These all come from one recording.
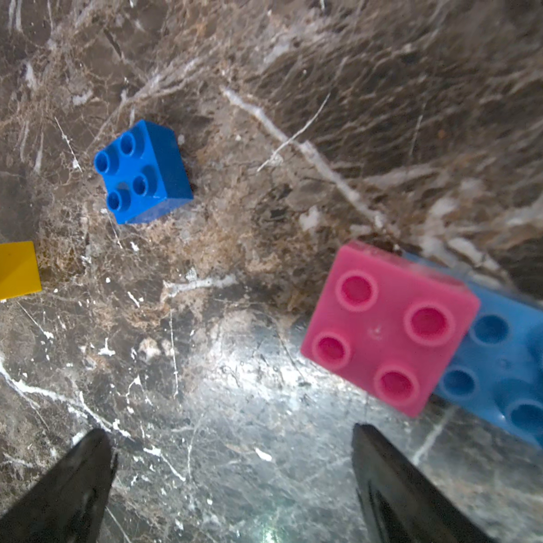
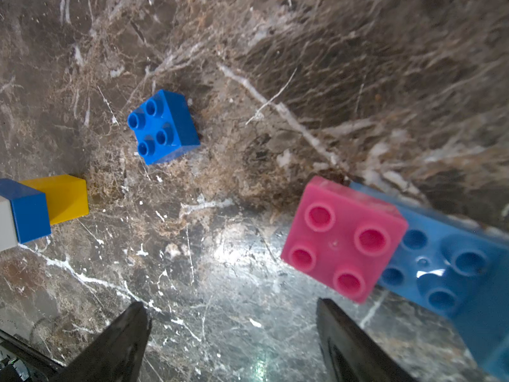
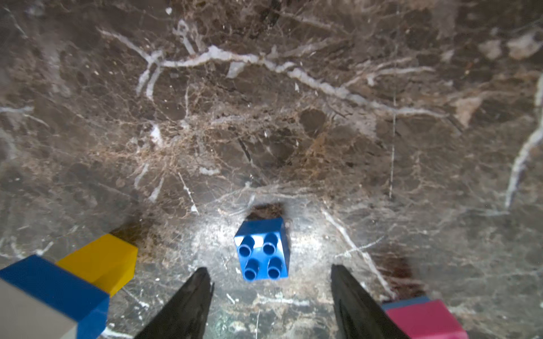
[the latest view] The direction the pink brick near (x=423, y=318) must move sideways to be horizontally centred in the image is left.
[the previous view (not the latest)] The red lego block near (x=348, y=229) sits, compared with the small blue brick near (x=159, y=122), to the right in the photo.
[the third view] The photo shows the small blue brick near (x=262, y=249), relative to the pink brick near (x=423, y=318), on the left.
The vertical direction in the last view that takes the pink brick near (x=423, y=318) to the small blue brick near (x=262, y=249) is up.
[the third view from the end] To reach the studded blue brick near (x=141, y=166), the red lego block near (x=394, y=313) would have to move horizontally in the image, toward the left.
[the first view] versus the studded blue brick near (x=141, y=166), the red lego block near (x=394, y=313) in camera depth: closer
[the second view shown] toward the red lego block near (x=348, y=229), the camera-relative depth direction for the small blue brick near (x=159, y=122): closer
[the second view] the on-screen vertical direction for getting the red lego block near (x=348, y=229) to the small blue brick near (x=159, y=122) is up
